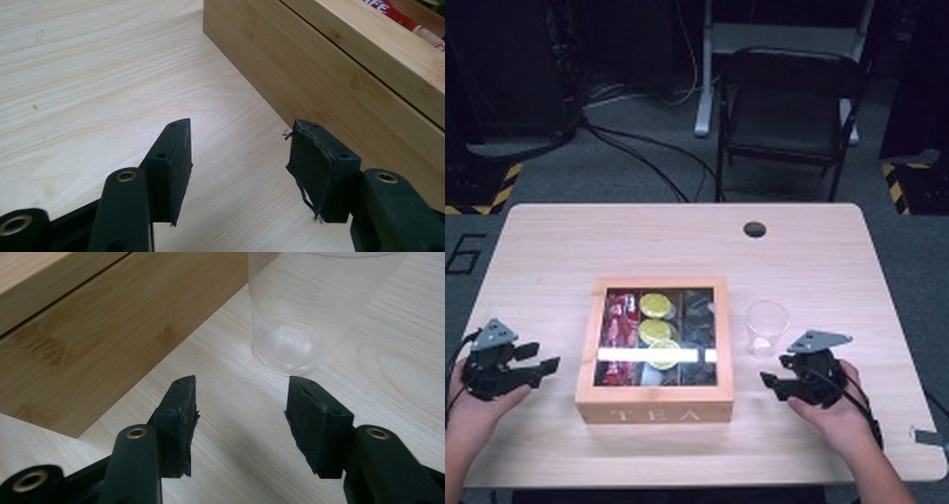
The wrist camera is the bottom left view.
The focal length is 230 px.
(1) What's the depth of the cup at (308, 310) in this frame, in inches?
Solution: Roughly 3.6 in.
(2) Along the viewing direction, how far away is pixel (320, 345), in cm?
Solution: Around 11.9 cm.
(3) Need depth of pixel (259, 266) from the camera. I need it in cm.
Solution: It's roughly 9.0 cm from the lens.
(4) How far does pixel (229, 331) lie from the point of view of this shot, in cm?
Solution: Estimated at 17.2 cm.
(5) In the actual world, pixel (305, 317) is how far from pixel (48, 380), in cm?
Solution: They're about 11.9 cm apart.
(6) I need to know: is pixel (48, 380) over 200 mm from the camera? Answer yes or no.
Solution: No.
